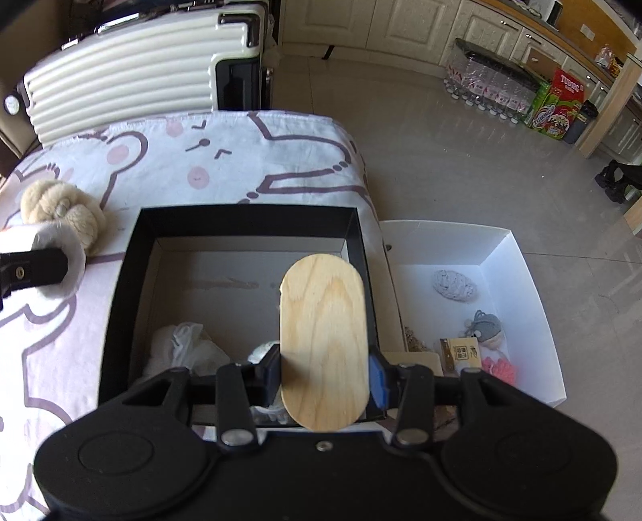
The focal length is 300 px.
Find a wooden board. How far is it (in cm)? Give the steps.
Location: (324, 333)
Opposite edges: (280, 343), (367, 341)
Size in the image = sqrt((367 - 280)^2 + (343 - 341)^2) = 87 px
Physical size ≈ 3.7 cm
Distance = focal length * physical size / size in the image = 300 * 3.7 / 87 = 12.8 cm
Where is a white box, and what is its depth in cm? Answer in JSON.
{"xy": [486, 254], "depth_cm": 50.7}
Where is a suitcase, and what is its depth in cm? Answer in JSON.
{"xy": [188, 57], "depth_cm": 31.8}
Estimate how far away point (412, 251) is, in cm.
48.5
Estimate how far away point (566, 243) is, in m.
0.659
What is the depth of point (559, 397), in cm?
31.7
